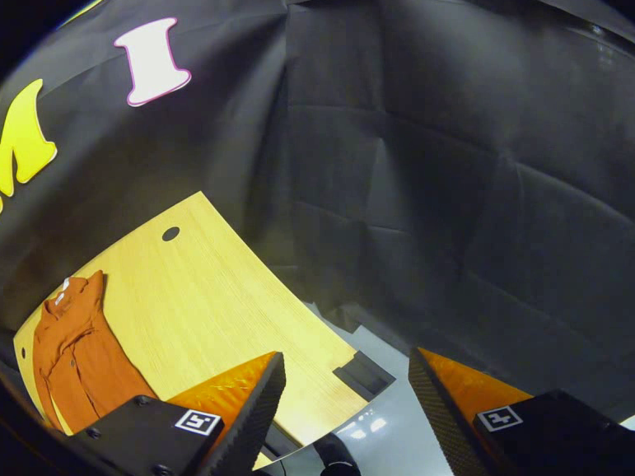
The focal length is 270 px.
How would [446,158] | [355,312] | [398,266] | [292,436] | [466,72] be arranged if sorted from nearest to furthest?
[292,436] → [466,72] → [446,158] → [398,266] → [355,312]

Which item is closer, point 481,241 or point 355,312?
point 481,241

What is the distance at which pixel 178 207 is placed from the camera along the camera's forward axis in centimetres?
76.1

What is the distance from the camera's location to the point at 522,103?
312 millimetres

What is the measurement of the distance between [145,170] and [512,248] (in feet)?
3.170

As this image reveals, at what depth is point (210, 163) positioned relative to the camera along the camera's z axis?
760 millimetres

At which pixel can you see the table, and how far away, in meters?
(214, 302), 0.465 meters

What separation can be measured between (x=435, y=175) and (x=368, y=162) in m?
0.198

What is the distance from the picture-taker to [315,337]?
384 mm

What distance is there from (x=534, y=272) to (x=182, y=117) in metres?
1.001

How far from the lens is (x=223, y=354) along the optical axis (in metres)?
0.379

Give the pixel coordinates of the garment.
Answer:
[74,352]

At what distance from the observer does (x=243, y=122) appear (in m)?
0.744

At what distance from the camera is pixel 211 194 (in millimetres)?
825

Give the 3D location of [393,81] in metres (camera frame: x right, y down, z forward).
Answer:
(0.162, -0.412, 0.497)

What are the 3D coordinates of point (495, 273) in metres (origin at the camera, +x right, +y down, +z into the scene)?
(0.419, 0.094, 0.522)

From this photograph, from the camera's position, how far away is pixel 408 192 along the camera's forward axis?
2.052ft

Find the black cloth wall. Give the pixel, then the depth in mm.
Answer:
(478, 187), 472 mm

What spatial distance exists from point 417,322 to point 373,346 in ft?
1.408
